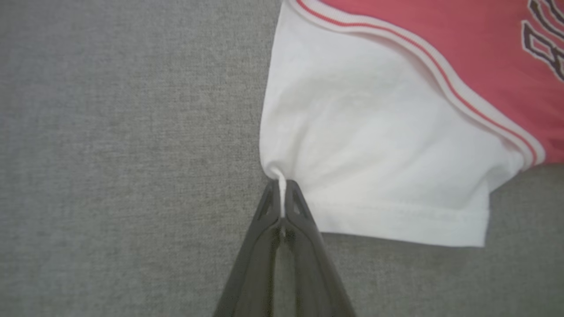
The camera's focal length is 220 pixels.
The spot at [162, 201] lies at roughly 93 millimeters from the camera.
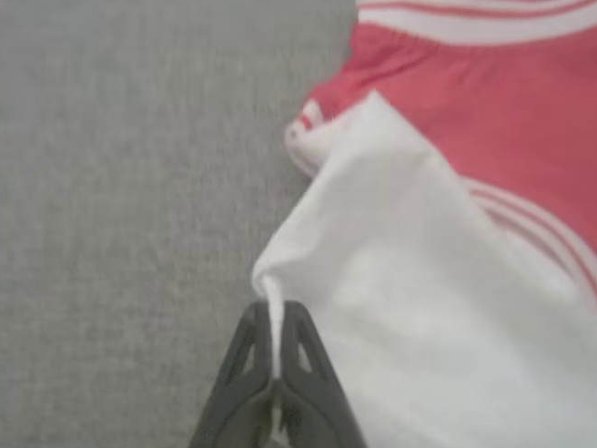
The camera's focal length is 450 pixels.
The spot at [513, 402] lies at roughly 102 millimeters from the camera.
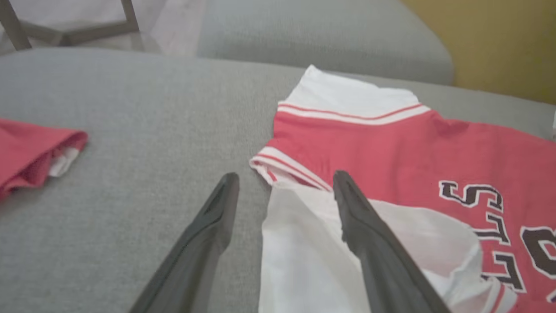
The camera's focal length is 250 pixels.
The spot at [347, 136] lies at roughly 217 millimeters from the camera.
